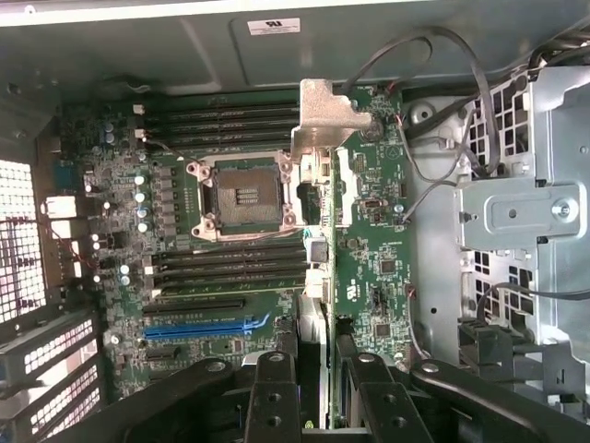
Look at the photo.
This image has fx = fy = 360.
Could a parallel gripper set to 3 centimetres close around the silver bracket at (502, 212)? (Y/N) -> N
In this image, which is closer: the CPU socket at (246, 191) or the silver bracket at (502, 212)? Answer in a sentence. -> The CPU socket at (246, 191) and the silver bracket at (502, 212) differ in depth, and the closer of them is the silver bracket.
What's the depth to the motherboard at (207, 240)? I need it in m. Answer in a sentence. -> The distance between the lens and the motherboard at (207, 240) is 0.323 metres.
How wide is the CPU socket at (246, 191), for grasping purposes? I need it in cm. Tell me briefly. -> Measured across, the CPU socket at (246, 191) comes to 8.6 centimetres.
